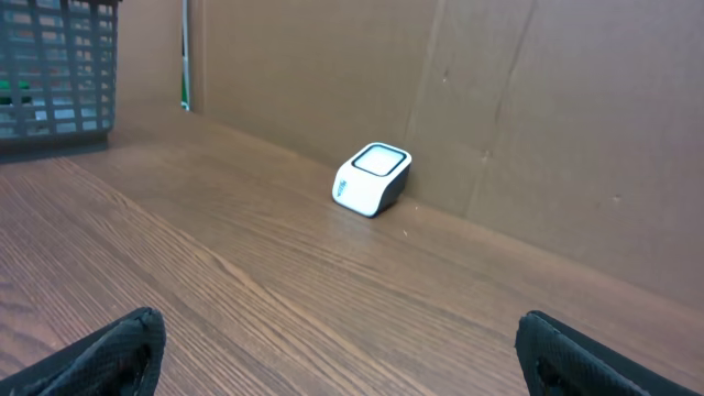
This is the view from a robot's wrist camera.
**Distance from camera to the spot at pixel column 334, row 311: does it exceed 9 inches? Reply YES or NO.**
YES.

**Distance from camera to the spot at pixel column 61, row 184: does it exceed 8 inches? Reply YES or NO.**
YES.

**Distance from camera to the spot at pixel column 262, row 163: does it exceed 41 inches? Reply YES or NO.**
NO.

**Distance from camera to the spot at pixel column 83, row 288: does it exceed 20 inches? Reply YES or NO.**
NO.

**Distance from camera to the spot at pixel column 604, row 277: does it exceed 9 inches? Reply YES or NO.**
YES.

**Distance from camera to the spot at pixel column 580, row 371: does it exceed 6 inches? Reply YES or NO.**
NO.

